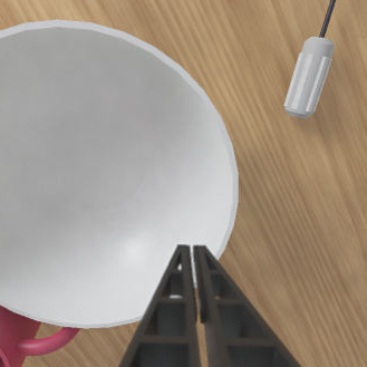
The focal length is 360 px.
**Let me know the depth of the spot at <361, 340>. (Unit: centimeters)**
32.5cm.

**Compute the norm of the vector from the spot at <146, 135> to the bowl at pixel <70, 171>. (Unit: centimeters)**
6.1cm.

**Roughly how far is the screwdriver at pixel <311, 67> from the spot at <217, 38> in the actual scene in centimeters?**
6.0cm.

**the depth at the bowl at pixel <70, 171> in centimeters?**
25.5cm.

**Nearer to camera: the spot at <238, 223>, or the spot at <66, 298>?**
The spot at <66, 298>.

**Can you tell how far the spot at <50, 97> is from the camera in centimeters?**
23.0cm.

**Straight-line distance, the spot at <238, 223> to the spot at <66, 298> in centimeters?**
13.5cm.

